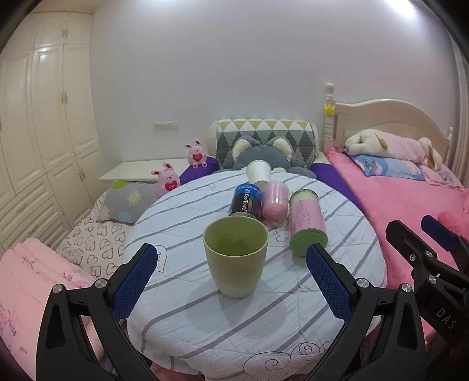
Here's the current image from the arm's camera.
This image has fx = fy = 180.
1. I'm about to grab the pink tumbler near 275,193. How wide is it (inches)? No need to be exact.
2 inches.
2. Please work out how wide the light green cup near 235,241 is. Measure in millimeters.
65 millimeters.
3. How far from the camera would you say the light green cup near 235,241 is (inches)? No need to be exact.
9 inches.
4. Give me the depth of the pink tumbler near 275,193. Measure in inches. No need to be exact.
14 inches.
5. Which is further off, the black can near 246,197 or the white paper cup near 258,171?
The white paper cup.
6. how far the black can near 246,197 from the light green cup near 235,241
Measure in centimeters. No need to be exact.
12 centimeters.
